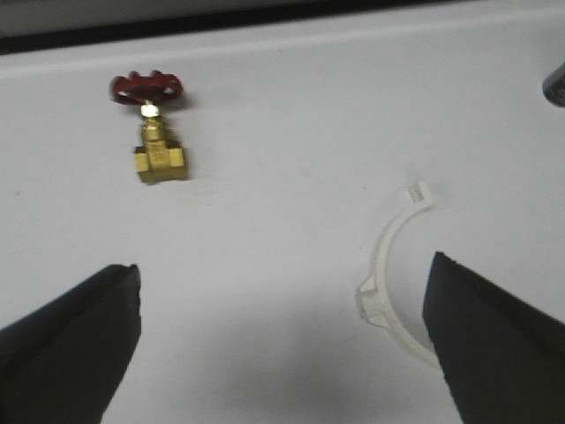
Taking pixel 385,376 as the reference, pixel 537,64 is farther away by 7.9 centimetres.
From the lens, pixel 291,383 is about 28.8 centimetres away.
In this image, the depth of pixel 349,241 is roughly 31.7 centimetres.
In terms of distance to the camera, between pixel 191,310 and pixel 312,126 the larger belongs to pixel 312,126.
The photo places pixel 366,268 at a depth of 31.2 centimetres.
